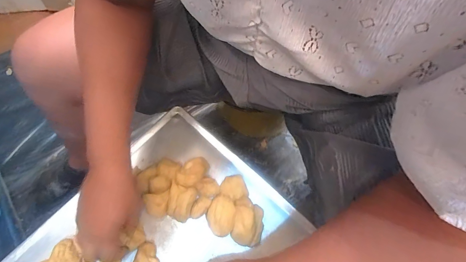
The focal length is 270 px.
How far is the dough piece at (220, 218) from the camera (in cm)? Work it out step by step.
Opposite edges: (220, 194), (220, 237)
Real size ≈ 6.5 cm
Size in the image = 237 - 194 = 43 px
Depth = focal length * real size / size in the image = 270 * 6.5 / 43 = 40.8 cm
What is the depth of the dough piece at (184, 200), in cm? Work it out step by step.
Opposite edges: (190, 187), (181, 222)
Real size ≈ 5.7 cm
Size in the image = sqrt((190 - 181)^2 + (222 - 187)^2) = 36 px
Depth = focal length * real size / size in the image = 270 * 5.7 / 36 = 42.8 cm
